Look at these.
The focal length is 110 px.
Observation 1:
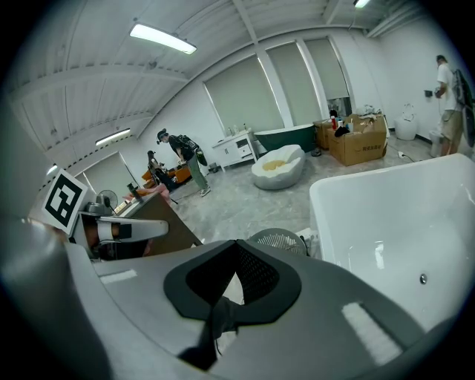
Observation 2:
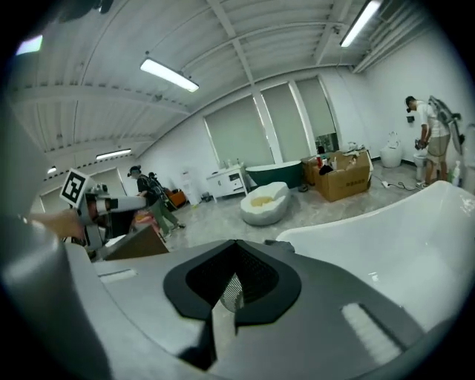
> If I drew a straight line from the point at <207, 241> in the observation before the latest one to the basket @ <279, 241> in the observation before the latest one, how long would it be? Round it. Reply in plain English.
The direct distance between the point at <207, 241> in the observation before the latest one and the basket @ <279, 241> in the observation before the latest one works out to 0.8 m.
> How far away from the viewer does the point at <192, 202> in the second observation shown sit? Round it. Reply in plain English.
The distance from the camera to the point at <192, 202> in the second observation shown is 3.5 m.
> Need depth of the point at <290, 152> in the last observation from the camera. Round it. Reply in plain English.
The picture puts the point at <290, 152> in the last observation at a depth of 2.7 m.
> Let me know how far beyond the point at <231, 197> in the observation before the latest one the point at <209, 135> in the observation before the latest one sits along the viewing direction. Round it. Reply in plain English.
How much farther the point at <209, 135> in the observation before the latest one is than the point at <231, 197> in the observation before the latest one from the camera: 1.3 m.
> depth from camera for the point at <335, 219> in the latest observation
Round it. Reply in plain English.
The estimated depth of the point at <335, 219> in the latest observation from the camera is 1.1 m.
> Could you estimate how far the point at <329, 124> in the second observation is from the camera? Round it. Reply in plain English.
The distance from the camera to the point at <329, 124> in the second observation is 2.2 m.
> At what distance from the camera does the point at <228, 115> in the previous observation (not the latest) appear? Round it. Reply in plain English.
The distance from the camera to the point at <228, 115> in the previous observation (not the latest) is 2.7 m.
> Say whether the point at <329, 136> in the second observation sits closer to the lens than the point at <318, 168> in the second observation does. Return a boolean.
false
